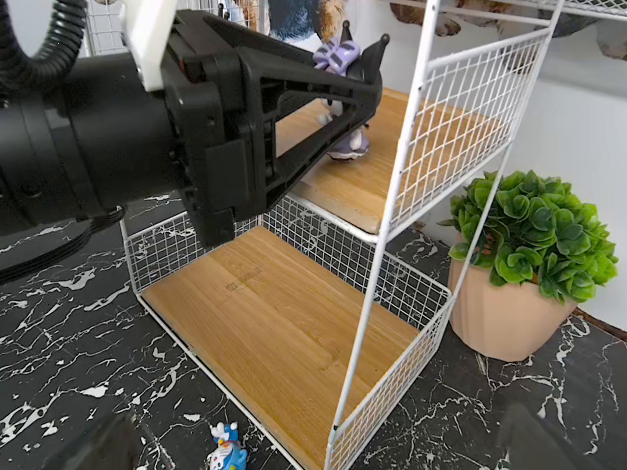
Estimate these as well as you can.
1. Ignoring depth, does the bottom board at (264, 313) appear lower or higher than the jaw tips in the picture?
higher
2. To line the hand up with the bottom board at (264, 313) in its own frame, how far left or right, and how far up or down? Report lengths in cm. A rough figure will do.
left: 7 cm / down: 22 cm
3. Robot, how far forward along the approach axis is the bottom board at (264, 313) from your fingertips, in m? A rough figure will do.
about 0.29 m
